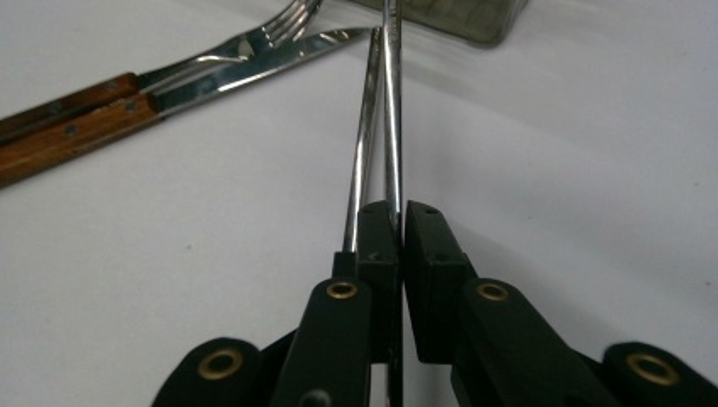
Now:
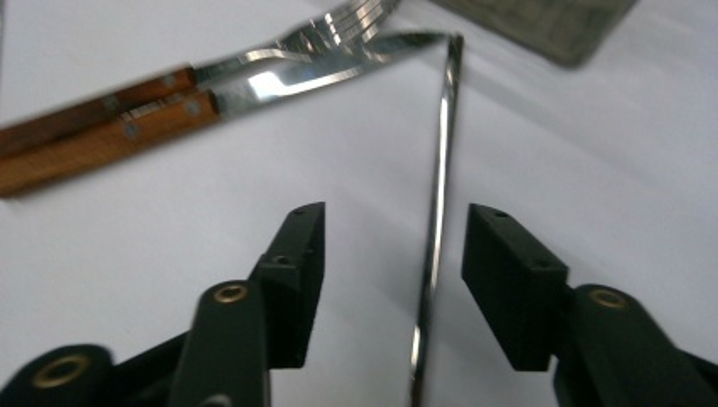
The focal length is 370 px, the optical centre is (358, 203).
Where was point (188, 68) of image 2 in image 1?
[130, 75]
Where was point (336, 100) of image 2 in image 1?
[268, 94]
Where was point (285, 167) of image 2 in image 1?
[217, 155]
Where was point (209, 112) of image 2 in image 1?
[147, 111]
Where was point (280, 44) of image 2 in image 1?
[217, 52]
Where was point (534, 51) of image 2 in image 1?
[452, 36]
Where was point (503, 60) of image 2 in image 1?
[424, 46]
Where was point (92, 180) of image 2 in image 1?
[34, 183]
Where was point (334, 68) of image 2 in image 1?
[265, 66]
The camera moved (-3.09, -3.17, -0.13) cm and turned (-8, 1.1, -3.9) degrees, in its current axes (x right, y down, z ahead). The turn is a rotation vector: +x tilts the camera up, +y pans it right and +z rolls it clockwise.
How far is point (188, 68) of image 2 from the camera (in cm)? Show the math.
Same point in image 1: (130, 75)
Lens distortion: small
Without the rotation = (130, 75) rotated by (8, -1.1, 3.9) degrees = (117, -5)
Disparity in y = -5 - 68 = -73 px
Pixels from centre = -5 - 203 = -208 px
Depth = (focal length * move down - pixels from centre * move ahead) / disparity = (370 * (-3.17) - (-208) * (-0.13)) / (-73) = (-1172.9 - 27.04) / (-73) = -1199.94 / (-73) = 16.4 cm
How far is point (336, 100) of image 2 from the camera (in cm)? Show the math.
Same point in image 1: (268, 94)
Lens distortion: small
Without the rotation = (268, 94) rotated by (8, -1.1, 3.9) degrees = (265, 28)
Disparity in y = 28 - 100 = -72 px
Pixels from centre = 28 - 203 = -175 px
Depth = (focal length * move down - pixels from centre * move ahead) / disparity = (370 * (-3.17) - (-175) * (-0.13)) / (-72) = (-1172.9 - 22.75) / (-72) = -1195.65 / (-72) = 16.6 cm
